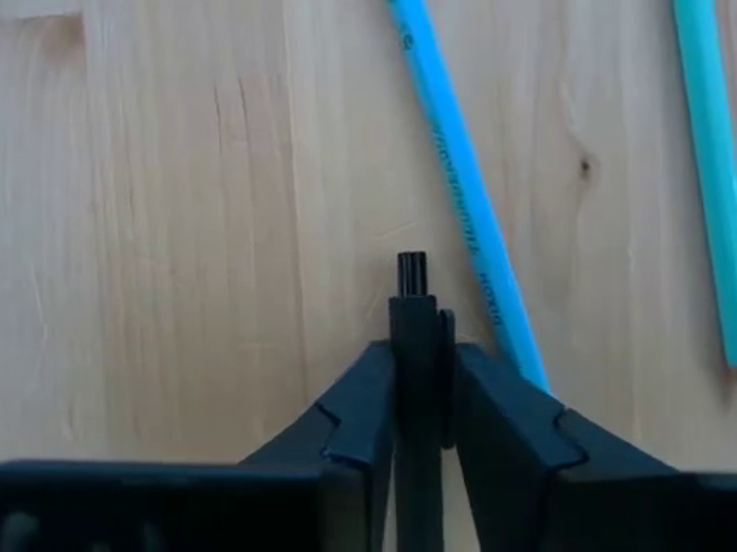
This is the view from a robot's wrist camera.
### What's the length of the vector from the short stub at (410,279) to the teal pencil at (720,200) (centimeters)?
Straight line: 5.9 cm.

### Tell me the distance between the camera and the short stub at (410,279). I need it in centimeters.
The depth is 9.1 cm.

### need distance pixel (145,129) to the blue pencil at (467,200)
I need it in centimeters.
Straight line: 6.3 cm.

### How far is the teal pencil at (720,200) from me, looking through this camera (centimeters)?
Depth: 9.1 cm.

### How far does pixel (79,316) lie from the point of view of this shot (centimeters)?
9.5 cm, roughly.

### What depth would a depth sensor at the camera report for the blue pencil at (467,200) (centimeters)?
I'd say 9.2 cm.

